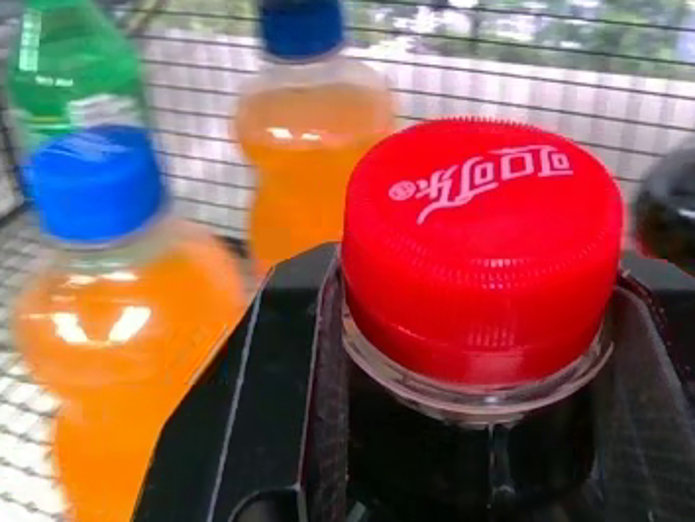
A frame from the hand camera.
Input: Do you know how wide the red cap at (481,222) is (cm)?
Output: around 2.6 cm
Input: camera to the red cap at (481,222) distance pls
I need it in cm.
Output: around 7.2 cm
